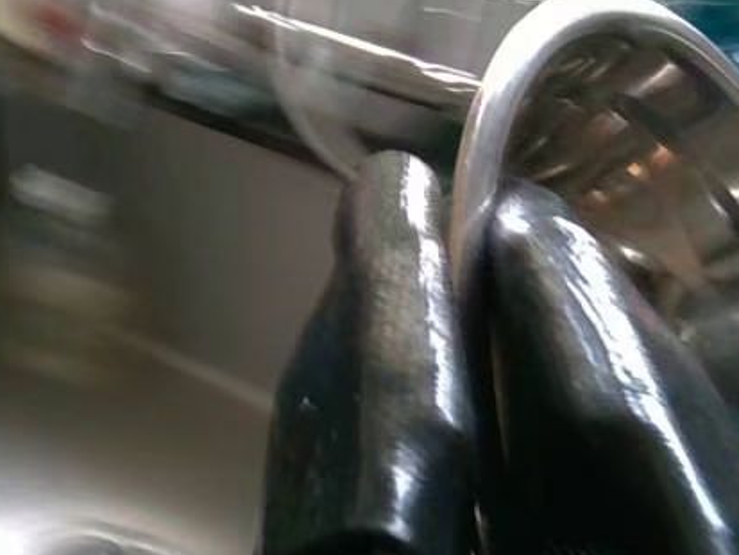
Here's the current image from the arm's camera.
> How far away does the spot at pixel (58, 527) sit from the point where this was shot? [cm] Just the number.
48.0
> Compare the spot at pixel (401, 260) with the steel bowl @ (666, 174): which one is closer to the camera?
spot at pixel (401, 260)
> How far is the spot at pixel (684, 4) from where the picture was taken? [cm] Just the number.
28.5
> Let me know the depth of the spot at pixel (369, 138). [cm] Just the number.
50.3
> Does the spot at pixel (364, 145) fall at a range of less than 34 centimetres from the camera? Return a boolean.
false
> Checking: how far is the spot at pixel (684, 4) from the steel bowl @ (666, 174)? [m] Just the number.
0.165
